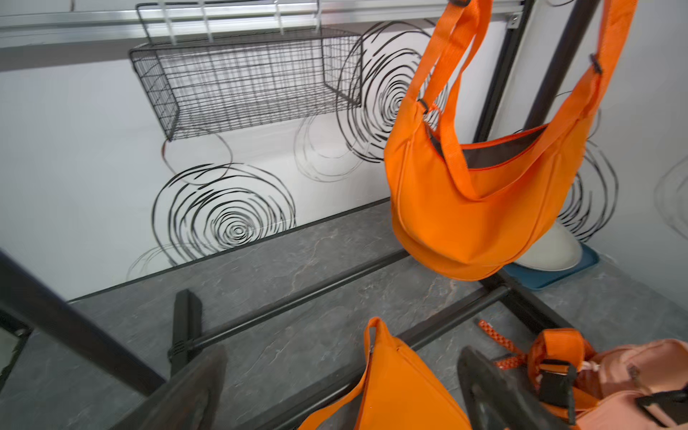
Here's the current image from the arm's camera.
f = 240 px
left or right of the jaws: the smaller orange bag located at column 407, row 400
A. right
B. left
A
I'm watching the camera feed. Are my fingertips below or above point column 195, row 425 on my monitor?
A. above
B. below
A
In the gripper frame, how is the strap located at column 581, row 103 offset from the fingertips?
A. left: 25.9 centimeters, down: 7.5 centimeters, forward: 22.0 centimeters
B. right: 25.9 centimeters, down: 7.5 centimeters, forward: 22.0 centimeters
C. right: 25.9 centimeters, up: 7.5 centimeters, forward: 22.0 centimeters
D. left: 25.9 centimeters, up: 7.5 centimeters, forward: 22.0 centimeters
C
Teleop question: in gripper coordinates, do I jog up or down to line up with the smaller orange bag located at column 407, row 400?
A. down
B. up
A
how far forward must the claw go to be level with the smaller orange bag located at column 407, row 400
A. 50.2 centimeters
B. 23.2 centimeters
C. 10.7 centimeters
C
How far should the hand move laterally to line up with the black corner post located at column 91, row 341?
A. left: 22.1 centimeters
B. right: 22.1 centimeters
A
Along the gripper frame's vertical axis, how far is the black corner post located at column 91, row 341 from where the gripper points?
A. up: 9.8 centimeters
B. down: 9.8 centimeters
B
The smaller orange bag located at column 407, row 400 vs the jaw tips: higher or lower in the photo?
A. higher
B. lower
B
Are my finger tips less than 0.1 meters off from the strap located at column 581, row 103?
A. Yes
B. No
B
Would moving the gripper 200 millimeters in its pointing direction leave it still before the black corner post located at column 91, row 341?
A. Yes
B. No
B
